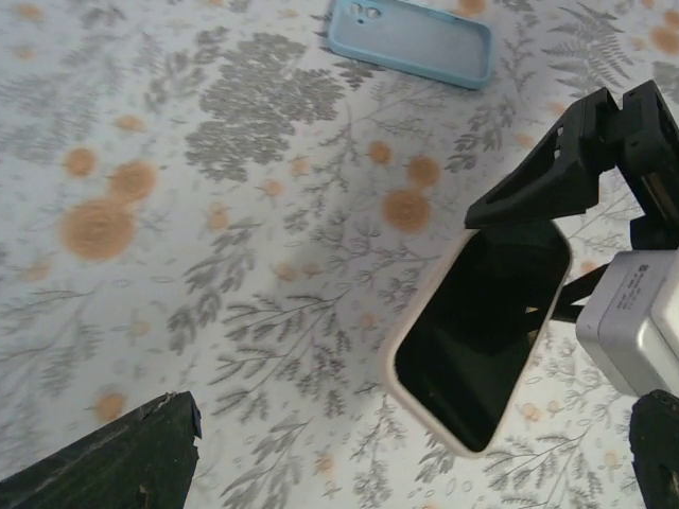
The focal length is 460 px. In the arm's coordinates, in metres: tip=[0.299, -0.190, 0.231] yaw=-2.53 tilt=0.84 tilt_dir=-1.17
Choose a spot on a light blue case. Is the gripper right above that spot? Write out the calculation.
Light blue case: at (403, 36)
Spot straight below the gripper: (338, 433)
Gap right in the picture: about 0.045 m
Gap up in the picture: about 0.348 m
Picture right, in the arm's axes = (cos(yaw), sin(yaw)) = (cos(-2.53), sin(-2.53)) = (-0.819, -0.574)
Picture up, in the arm's axes = (-sin(yaw), cos(yaw)) = (0.574, -0.819)
Move = gap right * picture right + gap up * picture up = 0.045 * (-0.819, -0.574) + 0.348 * (0.574, -0.819) = (0.163, -0.311) m
Goal = tip + move = (0.299, -0.190) + (0.163, -0.311) = (0.462, -0.501) m
Distance to move = sqrt(0.163^2 + (-0.311)^2) = 0.351 m
Lined up (within 0.02 m)? 0.351 >= 0.02, so no
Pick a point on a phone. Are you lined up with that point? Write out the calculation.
Phone: at (456, 350)
Spot straight below the gripper: (338, 433)
Gap right in the picture: about 0.047 m
Gap up in the picture: about 0.036 m
Picture right, in the arm's axes = (cos(yaw), sin(yaw)) = (cos(-2.53), sin(-2.53)) = (-0.819, -0.574)
Picture up, in the arm's axes = (-sin(yaw), cos(yaw)) = (0.574, -0.819)
Move = gap right * picture right + gap up * picture up = 0.047 * (-0.819, -0.574) + 0.036 * (0.574, -0.819) = (-0.018, -0.056) m
Goal = tip + move = (0.299, -0.190) + (-0.018, -0.056) = (0.281, -0.246) m
Distance to move = sqrt((-0.018)^2 + (-0.056)^2) = 0.059 m
Lined up (within 0.02 m)? 0.059 >= 0.02, so no
